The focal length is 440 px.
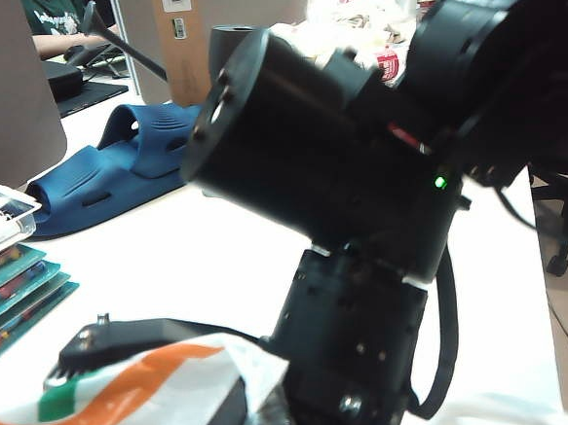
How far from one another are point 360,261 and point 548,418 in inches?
9.90

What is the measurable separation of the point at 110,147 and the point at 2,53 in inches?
7.14

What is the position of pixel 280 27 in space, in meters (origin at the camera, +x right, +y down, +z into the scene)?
(-0.009, -0.469, 1.124)

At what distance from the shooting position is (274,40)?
0.479 ft

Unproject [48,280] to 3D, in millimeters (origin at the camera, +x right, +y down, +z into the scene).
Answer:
(-242, 70, 467)

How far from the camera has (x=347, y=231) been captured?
0.528 feet

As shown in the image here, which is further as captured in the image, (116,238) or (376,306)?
(116,238)

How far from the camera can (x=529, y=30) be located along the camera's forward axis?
0.144 meters

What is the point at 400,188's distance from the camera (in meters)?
0.157

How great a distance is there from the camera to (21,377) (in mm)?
391

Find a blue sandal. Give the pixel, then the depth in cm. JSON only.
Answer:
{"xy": [117, 171], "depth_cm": 59.5}

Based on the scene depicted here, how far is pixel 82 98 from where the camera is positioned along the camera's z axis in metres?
1.074

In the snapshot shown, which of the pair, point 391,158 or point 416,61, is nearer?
point 391,158

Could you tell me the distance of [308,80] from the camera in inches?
5.52

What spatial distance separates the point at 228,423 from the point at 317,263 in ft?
0.333

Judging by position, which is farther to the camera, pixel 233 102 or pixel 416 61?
pixel 416 61

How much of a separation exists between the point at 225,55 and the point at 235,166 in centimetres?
70.3

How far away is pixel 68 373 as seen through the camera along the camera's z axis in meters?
0.147
